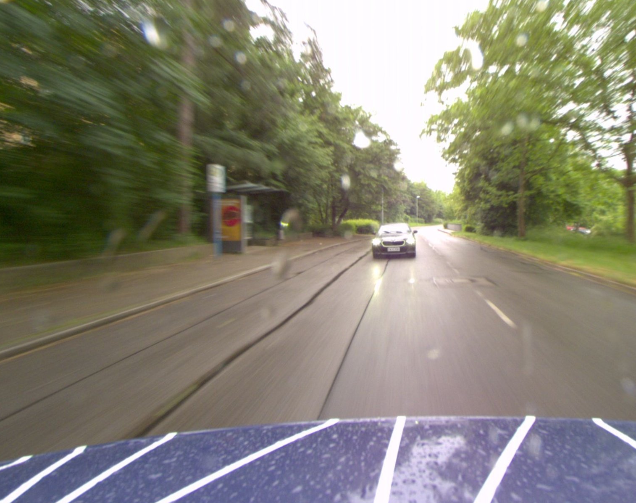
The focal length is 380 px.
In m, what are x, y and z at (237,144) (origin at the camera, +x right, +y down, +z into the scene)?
(-3.23, -4.59, 17.21)

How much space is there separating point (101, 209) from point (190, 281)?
8.51 feet

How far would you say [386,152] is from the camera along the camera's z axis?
32181mm

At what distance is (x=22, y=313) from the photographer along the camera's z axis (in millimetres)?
7577

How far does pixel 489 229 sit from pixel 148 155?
84.5 feet

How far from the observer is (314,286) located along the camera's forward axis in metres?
10.4

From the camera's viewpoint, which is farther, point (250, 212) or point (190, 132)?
point (250, 212)

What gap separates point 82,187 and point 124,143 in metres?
2.69

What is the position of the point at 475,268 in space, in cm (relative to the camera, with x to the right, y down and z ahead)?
(539, 61, 1225)

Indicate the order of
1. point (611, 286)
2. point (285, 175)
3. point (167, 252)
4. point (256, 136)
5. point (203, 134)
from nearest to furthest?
point (611, 286) → point (167, 252) → point (203, 134) → point (256, 136) → point (285, 175)

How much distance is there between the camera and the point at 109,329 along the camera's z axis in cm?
670

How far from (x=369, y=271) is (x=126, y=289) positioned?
673 cm

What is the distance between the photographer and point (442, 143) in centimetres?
1942

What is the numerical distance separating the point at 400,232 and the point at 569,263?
805 cm

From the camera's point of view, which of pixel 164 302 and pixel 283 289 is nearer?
pixel 164 302

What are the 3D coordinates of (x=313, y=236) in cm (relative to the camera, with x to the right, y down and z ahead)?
(-6, -124, 3091)

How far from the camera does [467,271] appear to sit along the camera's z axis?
38.4ft

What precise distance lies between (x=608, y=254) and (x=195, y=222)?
50.6ft

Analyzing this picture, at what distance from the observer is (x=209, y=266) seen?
13703mm

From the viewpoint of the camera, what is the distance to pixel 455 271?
11.5m

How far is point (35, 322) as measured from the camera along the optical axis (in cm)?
702

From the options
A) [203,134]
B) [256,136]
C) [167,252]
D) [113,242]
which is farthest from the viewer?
[256,136]
